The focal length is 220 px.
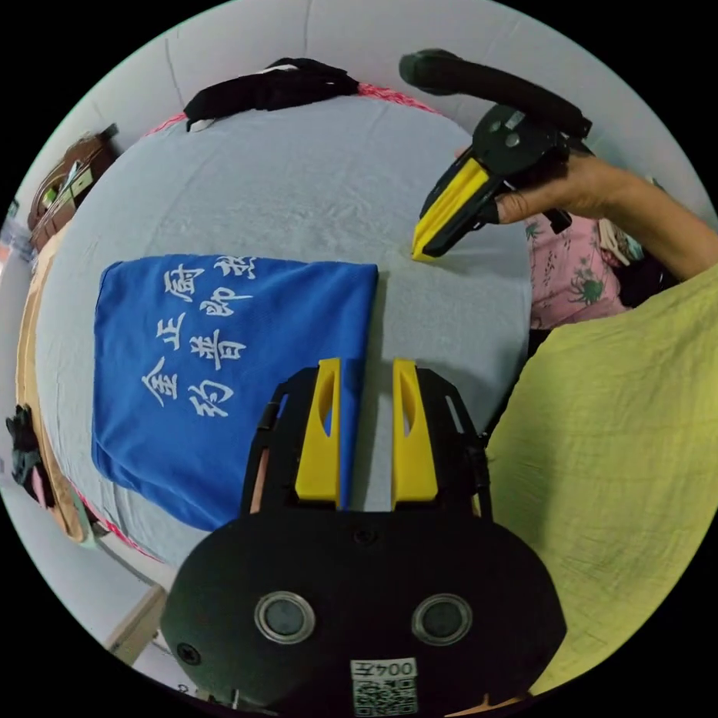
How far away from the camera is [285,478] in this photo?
0.063 metres

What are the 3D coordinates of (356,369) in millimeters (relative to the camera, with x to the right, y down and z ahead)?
(-2, 9, 195)

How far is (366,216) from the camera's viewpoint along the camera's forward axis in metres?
0.243

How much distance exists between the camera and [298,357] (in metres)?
0.193

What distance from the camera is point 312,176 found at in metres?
0.242

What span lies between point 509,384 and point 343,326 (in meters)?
0.213

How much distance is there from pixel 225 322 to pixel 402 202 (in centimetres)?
27.1

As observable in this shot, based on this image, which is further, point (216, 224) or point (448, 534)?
point (216, 224)

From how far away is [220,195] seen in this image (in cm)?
22.7

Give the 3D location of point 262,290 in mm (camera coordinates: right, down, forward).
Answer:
(-96, -68, 197)

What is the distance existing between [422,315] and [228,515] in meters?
0.284

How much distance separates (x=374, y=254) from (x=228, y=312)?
171 millimetres

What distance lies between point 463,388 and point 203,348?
27.2 cm

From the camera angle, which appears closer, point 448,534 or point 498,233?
point 448,534

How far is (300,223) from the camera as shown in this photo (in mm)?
229

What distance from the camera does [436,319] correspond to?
225mm

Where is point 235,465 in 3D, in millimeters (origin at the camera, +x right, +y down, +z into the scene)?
(-115, 97, 167)

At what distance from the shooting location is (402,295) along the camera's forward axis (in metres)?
0.225

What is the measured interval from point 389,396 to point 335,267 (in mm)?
141

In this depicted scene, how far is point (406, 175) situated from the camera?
267 millimetres

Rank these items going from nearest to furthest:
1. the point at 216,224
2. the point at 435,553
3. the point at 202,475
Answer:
the point at 435,553
the point at 202,475
the point at 216,224

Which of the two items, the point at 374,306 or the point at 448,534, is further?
the point at 374,306

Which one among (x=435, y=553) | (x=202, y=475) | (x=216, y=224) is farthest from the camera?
(x=216, y=224)
